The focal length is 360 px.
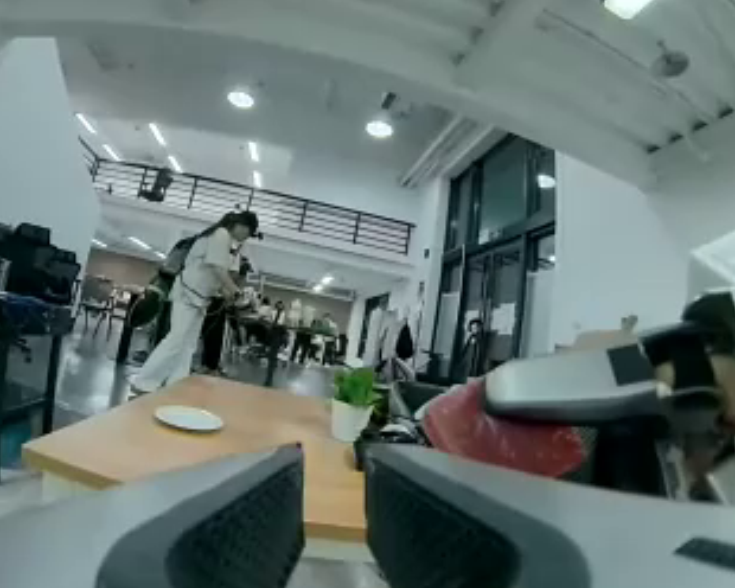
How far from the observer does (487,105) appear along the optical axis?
2.21 m

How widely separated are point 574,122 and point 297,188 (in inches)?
203.34

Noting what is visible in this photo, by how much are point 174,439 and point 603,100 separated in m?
3.15

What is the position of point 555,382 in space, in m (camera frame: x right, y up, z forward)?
(0.087, -0.041, 0.156)

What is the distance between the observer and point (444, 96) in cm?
219.2

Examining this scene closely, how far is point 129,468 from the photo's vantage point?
44.9 cm

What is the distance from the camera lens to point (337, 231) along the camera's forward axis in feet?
22.40

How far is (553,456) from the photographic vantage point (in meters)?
0.15

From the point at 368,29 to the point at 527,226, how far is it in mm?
3772

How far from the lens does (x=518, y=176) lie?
5.41 meters

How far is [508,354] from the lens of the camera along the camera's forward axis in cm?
489.6

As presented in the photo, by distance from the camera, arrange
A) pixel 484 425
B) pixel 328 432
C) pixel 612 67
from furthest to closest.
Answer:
pixel 612 67 > pixel 328 432 > pixel 484 425

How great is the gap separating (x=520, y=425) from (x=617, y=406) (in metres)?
0.04

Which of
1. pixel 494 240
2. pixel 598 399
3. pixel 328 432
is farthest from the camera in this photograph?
pixel 494 240

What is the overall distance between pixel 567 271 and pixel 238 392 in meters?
3.67

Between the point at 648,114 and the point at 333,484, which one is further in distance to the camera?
the point at 648,114

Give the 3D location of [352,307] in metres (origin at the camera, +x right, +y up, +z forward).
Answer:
(-0.321, -0.281, 7.531)

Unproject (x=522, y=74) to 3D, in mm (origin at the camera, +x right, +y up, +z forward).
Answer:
(1107, 1496, 2147)

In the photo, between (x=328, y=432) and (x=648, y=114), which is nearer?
(x=328, y=432)

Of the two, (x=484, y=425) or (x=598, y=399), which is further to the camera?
(x=484, y=425)

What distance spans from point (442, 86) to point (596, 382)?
2460mm

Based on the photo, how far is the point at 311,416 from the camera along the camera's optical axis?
1109 millimetres

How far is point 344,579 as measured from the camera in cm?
139.3
